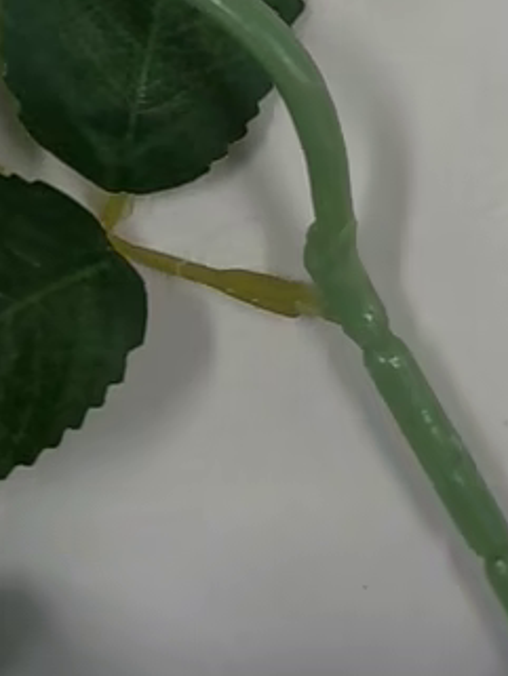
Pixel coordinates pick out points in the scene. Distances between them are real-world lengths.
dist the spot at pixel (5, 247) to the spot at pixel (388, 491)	5.5 cm
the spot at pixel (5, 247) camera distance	8.3 cm
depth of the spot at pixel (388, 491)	10.6 cm
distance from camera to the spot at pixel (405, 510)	10.6 cm
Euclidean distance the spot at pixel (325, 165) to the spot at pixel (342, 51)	1.5 cm
